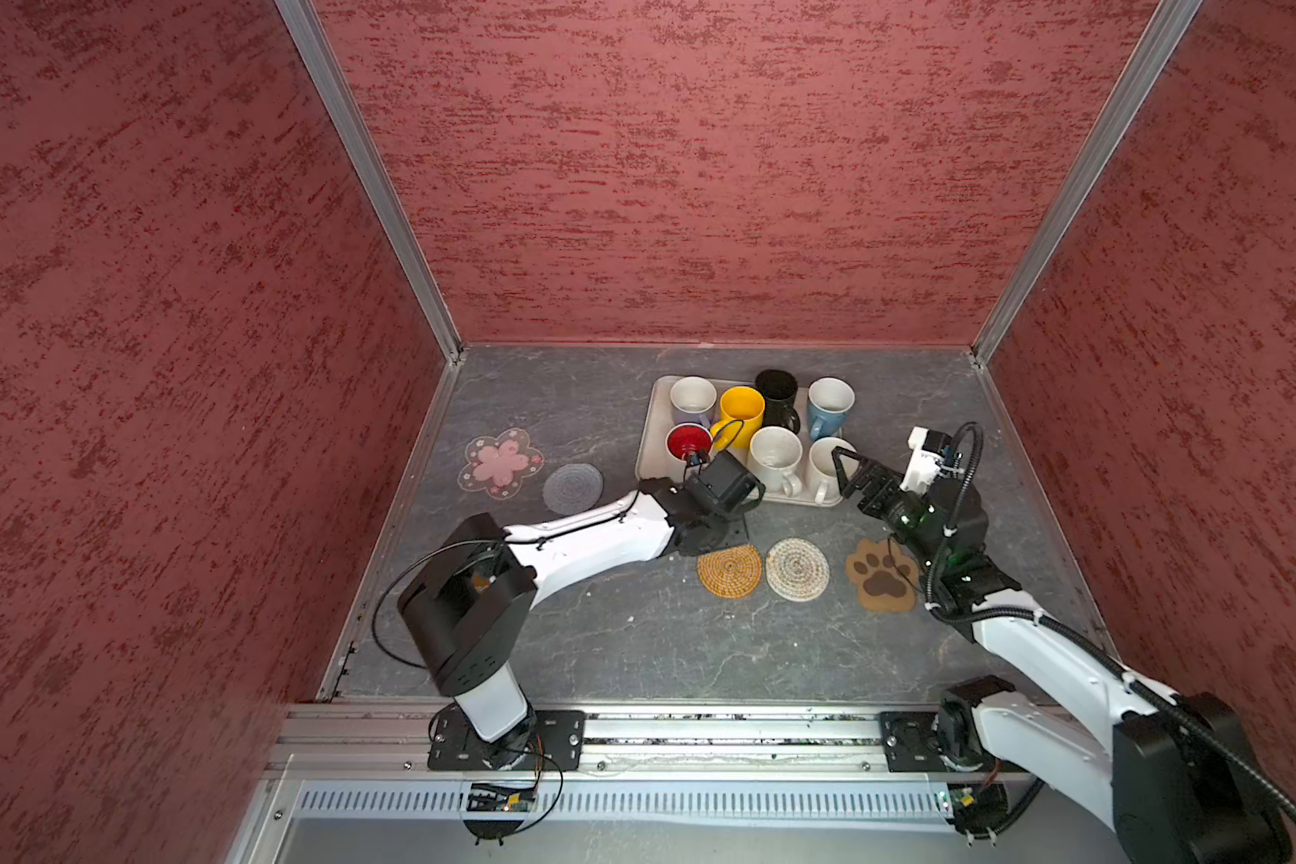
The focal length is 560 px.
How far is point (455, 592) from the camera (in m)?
0.483
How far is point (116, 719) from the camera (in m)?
0.550
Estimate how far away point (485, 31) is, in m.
0.789
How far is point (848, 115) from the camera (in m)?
0.871
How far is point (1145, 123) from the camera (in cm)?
83.2
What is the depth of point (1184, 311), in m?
0.764
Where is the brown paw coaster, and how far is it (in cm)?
(883, 576), 90.5 cm
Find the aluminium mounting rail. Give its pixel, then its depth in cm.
(314, 742), 77.8 cm
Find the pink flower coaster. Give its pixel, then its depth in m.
(497, 466), 1.049 m
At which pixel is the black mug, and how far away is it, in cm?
(777, 387), 103.8 cm
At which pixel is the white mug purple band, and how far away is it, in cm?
(692, 399), 109.6 cm
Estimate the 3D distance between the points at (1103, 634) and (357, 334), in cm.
132.3
